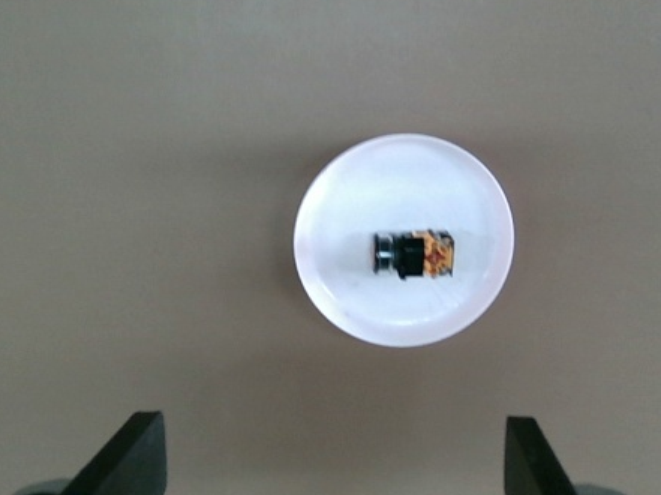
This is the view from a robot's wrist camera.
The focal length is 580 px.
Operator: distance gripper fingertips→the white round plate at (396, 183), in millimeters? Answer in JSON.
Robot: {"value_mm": 338}
